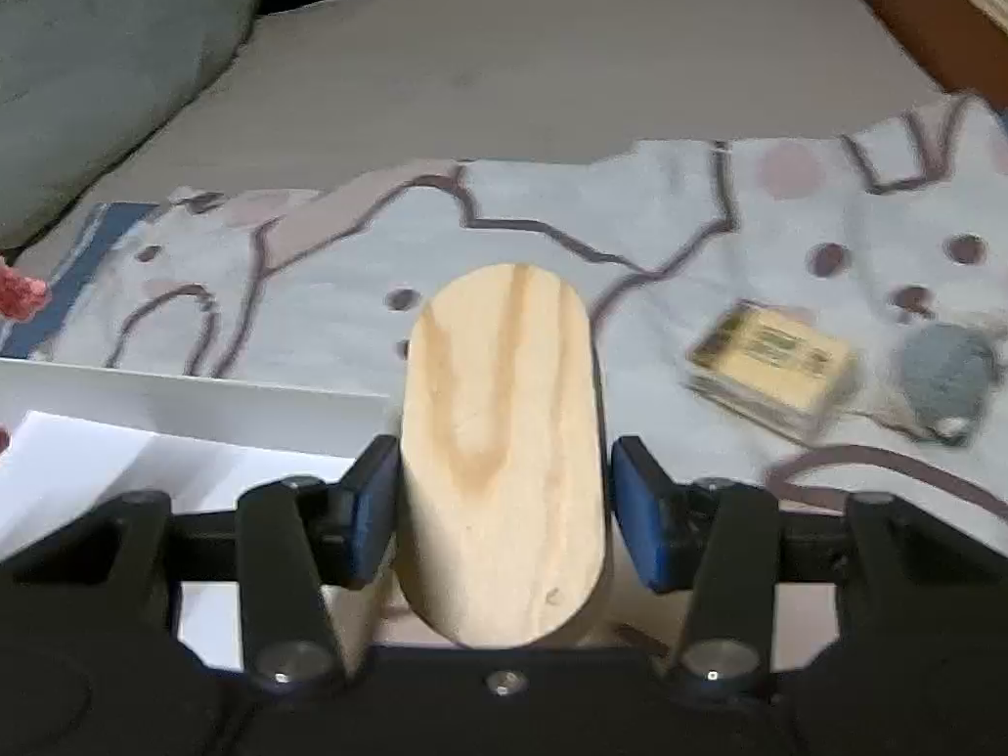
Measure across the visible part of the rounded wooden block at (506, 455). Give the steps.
Real size ≈ 3.8 cm
Opposite edges: (401, 455), (601, 455)
Apparent size = 601 - 401 = 200 px
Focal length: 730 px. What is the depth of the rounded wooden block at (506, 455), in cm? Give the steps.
Depth = focal length * real size / apparent size = 730 * 3.8 / 200 = 13.9 cm
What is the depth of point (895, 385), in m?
0.299
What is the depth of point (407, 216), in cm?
53.3
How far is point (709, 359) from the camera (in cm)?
34.4
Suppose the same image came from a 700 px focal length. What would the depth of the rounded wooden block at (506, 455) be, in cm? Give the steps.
Depth = focal length * real size / apparent size = 700 * 3.8 / 200 = 13.3 cm
